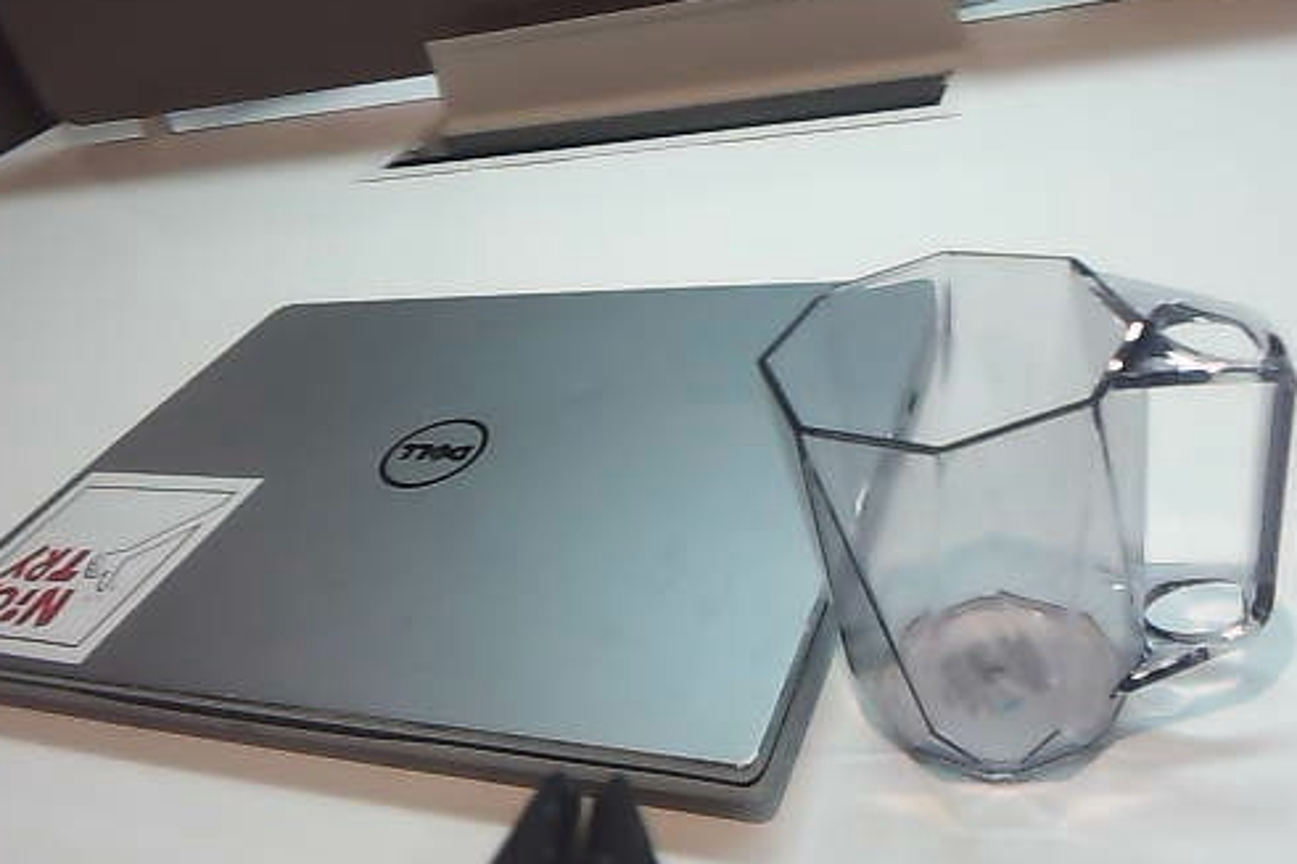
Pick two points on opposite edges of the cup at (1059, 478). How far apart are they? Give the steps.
Physical size ≈ 10.9 cm
Opposite edges: (996, 255), (1125, 707)
Size in the image = √((1125 - 996)² + (707 - 255)²) = 470 px
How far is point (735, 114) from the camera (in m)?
0.731
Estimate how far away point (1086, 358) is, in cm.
27.0
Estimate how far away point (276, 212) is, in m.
0.781
